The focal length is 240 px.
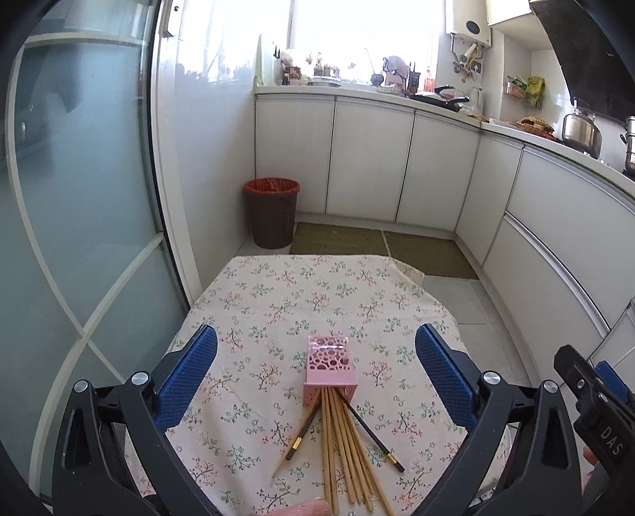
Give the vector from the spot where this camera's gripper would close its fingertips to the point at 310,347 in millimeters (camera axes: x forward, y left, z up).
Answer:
(261, 12, -111)

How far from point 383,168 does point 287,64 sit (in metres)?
1.031

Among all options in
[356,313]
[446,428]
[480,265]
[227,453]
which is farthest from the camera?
[480,265]

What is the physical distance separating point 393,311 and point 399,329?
0.053 m

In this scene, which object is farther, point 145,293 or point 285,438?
point 145,293

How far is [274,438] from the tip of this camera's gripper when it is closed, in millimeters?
289

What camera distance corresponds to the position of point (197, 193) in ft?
2.289

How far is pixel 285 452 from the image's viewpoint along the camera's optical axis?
27.2cm

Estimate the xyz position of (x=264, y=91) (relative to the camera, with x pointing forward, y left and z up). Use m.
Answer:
(0.967, 0.260, 0.816)

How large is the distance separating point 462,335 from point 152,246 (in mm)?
999

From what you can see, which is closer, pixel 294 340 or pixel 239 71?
pixel 294 340

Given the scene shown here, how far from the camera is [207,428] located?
281 mm

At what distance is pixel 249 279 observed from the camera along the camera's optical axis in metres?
0.593

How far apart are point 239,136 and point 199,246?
1.733ft

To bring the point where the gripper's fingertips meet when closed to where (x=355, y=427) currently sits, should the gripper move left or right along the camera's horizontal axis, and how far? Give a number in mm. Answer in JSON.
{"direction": "right", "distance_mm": 58}

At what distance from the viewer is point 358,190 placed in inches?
49.44

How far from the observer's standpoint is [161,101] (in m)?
0.287

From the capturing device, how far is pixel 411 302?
56.5cm

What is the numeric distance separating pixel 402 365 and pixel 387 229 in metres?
1.079

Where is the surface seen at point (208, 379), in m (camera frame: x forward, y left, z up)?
(0.357, 0.190, -0.208)

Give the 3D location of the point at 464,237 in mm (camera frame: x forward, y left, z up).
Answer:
(1214, -833, 125)

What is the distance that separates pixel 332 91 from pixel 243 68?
1.412 ft

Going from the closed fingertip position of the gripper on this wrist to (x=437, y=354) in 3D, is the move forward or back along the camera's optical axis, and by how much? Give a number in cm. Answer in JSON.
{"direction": "back", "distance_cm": 4.3}

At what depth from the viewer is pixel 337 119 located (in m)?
1.047

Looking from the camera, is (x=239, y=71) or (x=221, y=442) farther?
(x=239, y=71)

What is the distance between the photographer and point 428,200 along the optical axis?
4.075 feet

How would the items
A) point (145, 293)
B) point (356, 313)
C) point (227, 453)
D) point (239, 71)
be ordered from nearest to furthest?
1. point (227, 453)
2. point (145, 293)
3. point (356, 313)
4. point (239, 71)
